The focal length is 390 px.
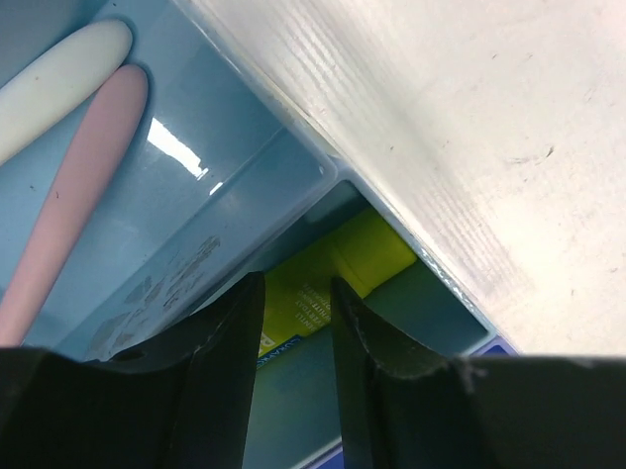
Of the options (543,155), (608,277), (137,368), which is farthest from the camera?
(608,277)

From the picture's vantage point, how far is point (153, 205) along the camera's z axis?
160 mm

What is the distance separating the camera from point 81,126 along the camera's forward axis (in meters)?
0.134

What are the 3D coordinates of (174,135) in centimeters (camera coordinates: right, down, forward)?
(-5.3, -3.8, 14.8)

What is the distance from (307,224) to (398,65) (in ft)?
0.232

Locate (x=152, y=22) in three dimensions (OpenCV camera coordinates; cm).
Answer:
(-5.4, -7.1, 13.0)

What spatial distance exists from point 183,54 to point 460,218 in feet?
0.446

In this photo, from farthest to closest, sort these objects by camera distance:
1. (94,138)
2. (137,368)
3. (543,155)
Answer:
(543,155)
(94,138)
(137,368)

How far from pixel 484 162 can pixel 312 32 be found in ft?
0.303

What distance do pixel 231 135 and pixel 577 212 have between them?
0.559 ft

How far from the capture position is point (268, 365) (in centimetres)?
18.0

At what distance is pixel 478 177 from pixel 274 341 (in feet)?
0.387

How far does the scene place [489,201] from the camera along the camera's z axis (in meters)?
0.182

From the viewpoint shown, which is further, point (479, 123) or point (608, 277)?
point (608, 277)

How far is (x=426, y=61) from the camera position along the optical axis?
149mm

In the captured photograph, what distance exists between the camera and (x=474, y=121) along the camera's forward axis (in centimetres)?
16.3

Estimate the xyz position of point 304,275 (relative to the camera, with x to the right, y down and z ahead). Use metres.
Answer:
(-0.004, 0.017, 0.165)

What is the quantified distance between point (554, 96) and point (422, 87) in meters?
0.059

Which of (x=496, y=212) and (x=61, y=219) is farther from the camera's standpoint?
(x=496, y=212)

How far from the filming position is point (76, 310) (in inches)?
7.05

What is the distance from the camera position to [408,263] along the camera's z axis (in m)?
0.173

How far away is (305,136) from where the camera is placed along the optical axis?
146 mm

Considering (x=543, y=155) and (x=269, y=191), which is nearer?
(x=269, y=191)
